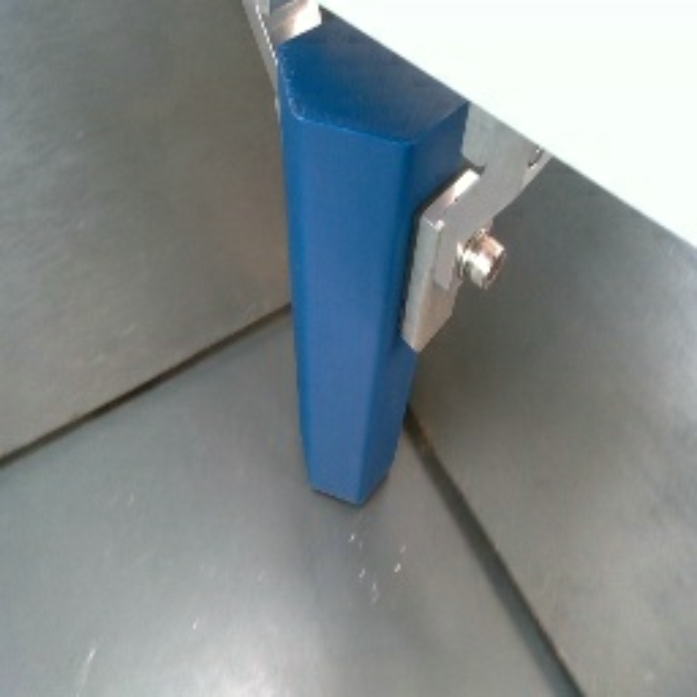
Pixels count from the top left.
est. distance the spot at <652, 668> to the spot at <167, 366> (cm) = 24.7
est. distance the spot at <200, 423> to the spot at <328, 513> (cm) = 8.0
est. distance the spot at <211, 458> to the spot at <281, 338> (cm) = 6.9
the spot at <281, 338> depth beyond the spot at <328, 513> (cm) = 4.6
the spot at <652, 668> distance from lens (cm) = 16.4
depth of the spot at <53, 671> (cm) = 18.1
